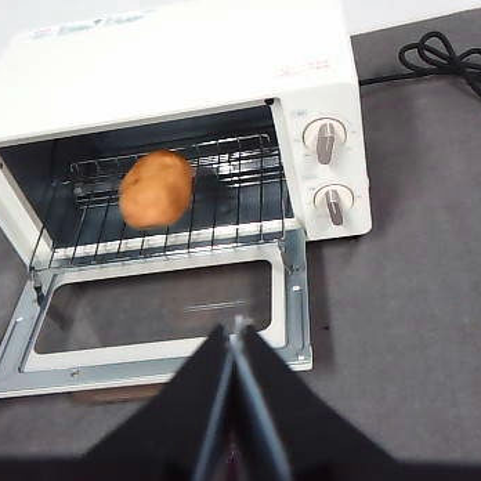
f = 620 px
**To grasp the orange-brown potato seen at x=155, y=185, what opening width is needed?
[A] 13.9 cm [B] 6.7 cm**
[B] 6.7 cm

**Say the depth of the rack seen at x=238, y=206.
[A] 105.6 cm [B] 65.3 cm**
[B] 65.3 cm

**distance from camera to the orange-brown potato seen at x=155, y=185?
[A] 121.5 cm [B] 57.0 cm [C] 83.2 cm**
[B] 57.0 cm

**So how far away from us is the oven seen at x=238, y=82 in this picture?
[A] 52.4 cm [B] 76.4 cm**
[A] 52.4 cm

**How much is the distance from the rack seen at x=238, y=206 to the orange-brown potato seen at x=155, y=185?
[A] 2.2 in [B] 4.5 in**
[B] 4.5 in

